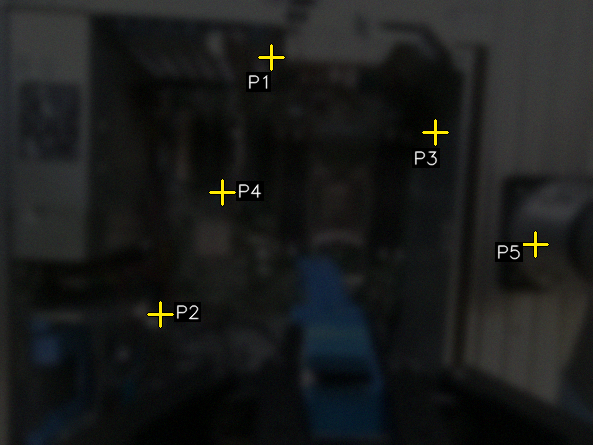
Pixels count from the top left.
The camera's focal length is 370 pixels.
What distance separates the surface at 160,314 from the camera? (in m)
0.442 m

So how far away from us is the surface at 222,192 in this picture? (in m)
0.466 m

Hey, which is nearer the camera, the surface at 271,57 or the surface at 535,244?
the surface at 271,57

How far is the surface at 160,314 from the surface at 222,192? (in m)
0.168 m

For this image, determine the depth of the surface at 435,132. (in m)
0.413 m

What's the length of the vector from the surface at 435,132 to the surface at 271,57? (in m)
0.198 m

